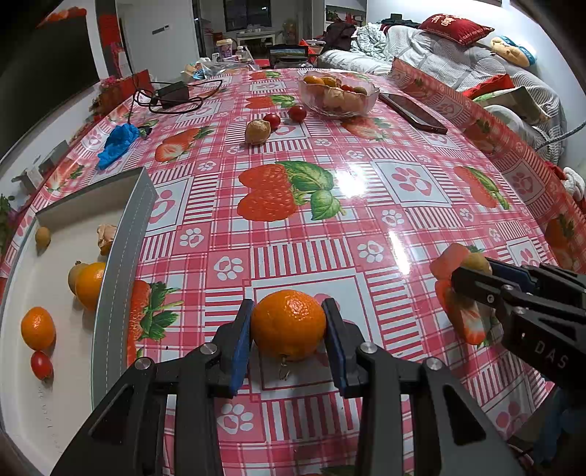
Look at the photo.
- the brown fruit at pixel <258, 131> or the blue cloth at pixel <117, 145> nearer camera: the brown fruit
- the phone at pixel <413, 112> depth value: 298 mm
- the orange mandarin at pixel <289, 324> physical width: 33 mm
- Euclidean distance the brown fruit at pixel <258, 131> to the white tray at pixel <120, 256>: 181 mm
